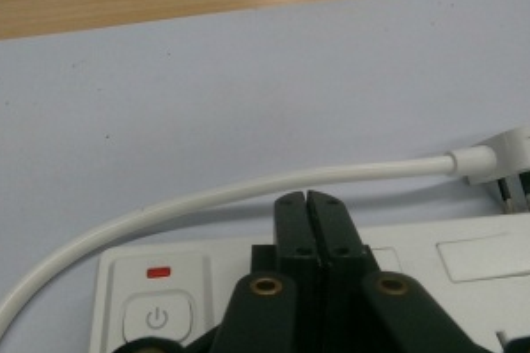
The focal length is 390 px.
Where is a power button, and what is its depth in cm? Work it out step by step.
Position in the image: (156, 311)
Edges: (124, 316), (192, 316)
Size in pixels = 192 - 124 = 68 px
Real size: about 1.8 cm
Distance from the camera = focal length * real size / size in pixels = 390 * 1.8 / 68 = 10.3 cm
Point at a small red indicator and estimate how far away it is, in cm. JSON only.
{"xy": [156, 272], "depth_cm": 11.3}
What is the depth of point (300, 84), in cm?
20.4
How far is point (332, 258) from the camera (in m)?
0.076
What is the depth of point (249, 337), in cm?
5.8
